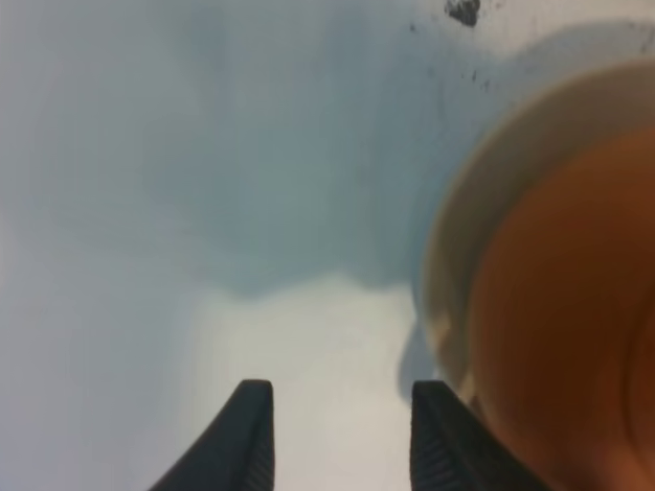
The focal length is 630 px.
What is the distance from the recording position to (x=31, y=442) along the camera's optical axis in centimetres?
17.2

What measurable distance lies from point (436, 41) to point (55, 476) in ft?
0.496

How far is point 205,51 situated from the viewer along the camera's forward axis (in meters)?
0.150

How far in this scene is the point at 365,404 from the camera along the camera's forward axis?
0.565 feet

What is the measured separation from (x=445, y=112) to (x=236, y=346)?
0.080m

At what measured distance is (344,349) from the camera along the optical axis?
168 millimetres

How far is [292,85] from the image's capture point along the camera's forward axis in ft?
0.499

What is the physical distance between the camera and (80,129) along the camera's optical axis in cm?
15.4

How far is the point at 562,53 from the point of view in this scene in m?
0.151

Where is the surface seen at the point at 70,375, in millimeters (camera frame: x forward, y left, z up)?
(168, 67, -34)

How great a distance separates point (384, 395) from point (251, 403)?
0.255 feet

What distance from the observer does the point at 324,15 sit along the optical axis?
0.487 ft

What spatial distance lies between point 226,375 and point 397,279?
0.171 ft

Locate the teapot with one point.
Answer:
(577, 329)

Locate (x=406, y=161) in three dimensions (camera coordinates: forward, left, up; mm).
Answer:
(157, -19, 21)
